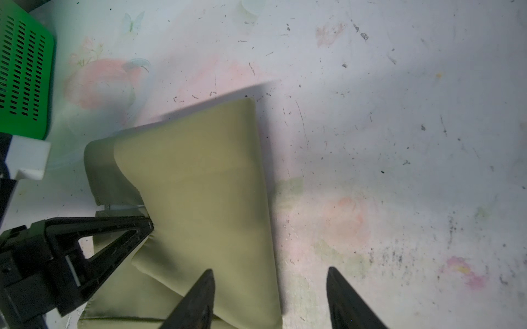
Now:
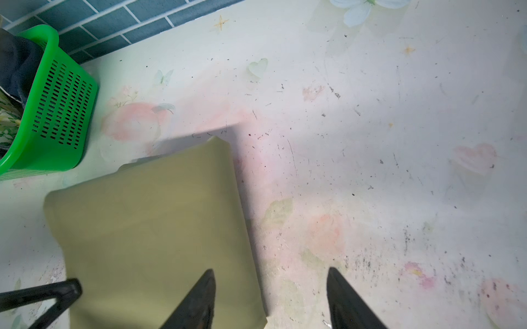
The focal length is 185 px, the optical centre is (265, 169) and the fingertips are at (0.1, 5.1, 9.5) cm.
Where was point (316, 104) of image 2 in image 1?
[334, 50]
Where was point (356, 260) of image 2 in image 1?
[383, 253]
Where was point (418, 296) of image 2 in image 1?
[463, 297]
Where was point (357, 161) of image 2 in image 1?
[389, 128]
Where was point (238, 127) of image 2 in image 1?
[231, 87]
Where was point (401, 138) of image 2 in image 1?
[453, 94]
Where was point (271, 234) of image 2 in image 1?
[277, 221]
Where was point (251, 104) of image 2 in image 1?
[247, 55]
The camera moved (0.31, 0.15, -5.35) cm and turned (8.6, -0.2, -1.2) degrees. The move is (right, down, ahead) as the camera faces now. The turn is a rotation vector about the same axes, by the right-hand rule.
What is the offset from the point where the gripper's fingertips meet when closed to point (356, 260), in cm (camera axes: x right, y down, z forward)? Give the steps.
Same point in image 1: (383, 253)
Lens distortion: small
Without the rotation = (383, 253) rotated by (-8.6, 0.2, 1.2) degrees = (392, 292)
Disparity in x = 392 - 356 = 36 px
Pixels from centre = 392 - 265 = 127 px
Depth = (focal length * move right - pixels from centre * move ahead) / disparity = (185 * 0.31 - 127 * (-5.35)) / 36 = (57.35 - (-679.45)) / 36 = 736.8 / 36 = 20.5 cm
Right of the camera ≈ 10.0 cm
Down from the camera ≈ 9.3 cm
Offset = (right, down, depth) - fingertips = (10.0, 9.3, 20.5) - (0.1, 5.1, 9.5) = (9.9, 4.2, 11.0) cm
Would the fingertips close on that exact spot? no
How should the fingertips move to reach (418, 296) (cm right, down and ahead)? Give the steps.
Same point in image 1: (463, 297)
Lens distortion: small
Without the rotation = (463, 297) rotated by (-8.6, 0.2, 1.2) degrees = (487, 349)
Disparity in x = 487 - 418 = 69 px
Pixels from centre = 487 - 265 = 222 px
Depth = (focal length * move right - pixels from centre * move ahead) / disparity = (185 * 0.31 - 222 * (-5.35)) / 69 = (57.35 - (-1187.7)) / 69 = 1245.05 / 69 = 18.0 cm
Right of the camera ≈ 14.9 cm
Down from the camera ≈ 11.5 cm
Offset = (right, down, depth) - fingertips = (14.9, 11.5, 18.0) - (0.1, 5.1, 9.5) = (14.8, 6.4, 8.5) cm
Would the fingertips close on that exact spot? no
